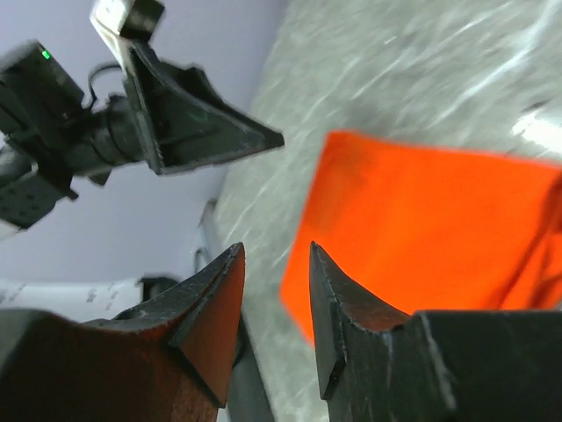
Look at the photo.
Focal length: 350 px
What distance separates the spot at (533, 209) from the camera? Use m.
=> about 0.188 metres
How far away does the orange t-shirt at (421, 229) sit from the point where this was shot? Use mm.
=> about 253 millimetres
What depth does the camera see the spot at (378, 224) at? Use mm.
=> about 294 millimetres
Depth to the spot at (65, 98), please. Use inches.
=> about 11.5 inches
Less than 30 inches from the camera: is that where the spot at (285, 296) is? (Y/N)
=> Y
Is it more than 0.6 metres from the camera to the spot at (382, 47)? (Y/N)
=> N
